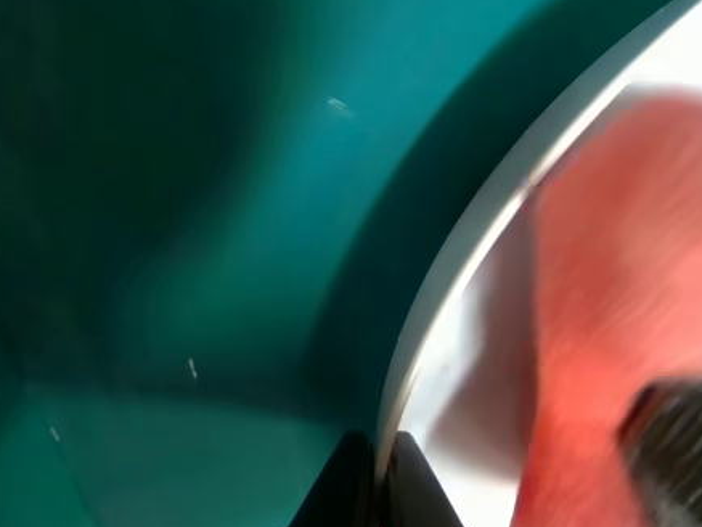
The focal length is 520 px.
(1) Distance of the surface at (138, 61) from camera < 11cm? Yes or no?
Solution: Yes
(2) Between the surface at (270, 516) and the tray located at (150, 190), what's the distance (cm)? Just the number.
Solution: 7.6
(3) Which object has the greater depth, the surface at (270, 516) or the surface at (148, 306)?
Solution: surface at (270, 516)
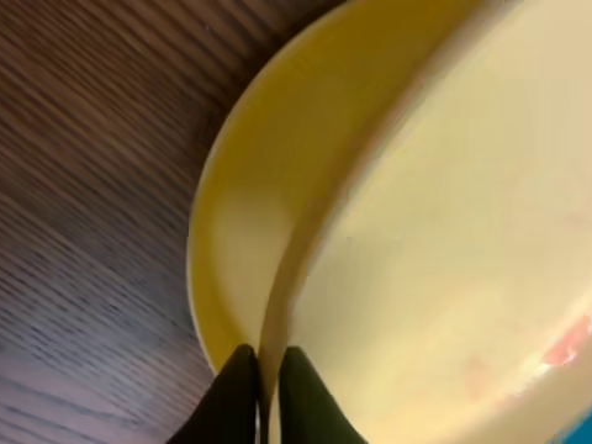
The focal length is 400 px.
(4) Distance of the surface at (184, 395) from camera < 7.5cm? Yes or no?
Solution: No
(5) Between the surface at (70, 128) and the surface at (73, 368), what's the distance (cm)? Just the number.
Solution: 9.4
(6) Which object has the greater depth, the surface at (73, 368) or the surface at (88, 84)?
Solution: surface at (73, 368)
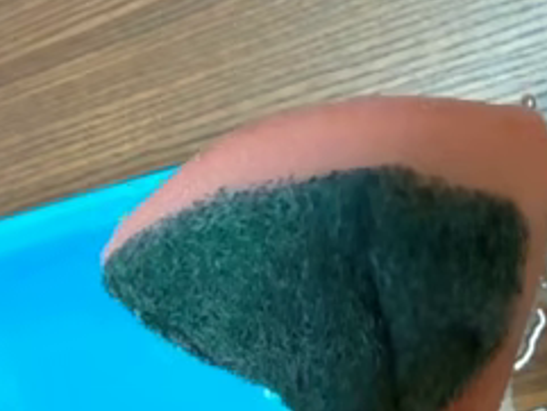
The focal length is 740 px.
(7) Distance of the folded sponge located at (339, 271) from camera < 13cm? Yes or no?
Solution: Yes
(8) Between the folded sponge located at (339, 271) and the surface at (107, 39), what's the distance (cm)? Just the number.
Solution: 30.8
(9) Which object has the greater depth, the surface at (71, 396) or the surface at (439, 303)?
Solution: surface at (71, 396)
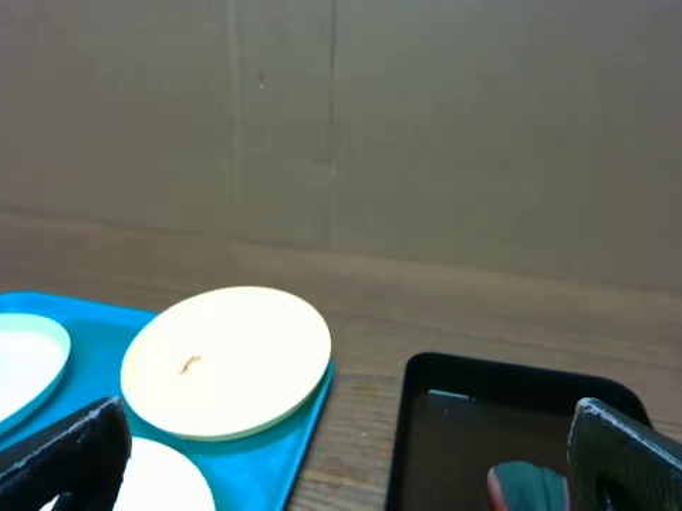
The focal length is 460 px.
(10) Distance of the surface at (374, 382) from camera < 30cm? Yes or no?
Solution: No
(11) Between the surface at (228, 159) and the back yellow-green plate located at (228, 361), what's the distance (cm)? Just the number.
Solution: 34.4
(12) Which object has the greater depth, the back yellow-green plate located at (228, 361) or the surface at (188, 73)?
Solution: surface at (188, 73)
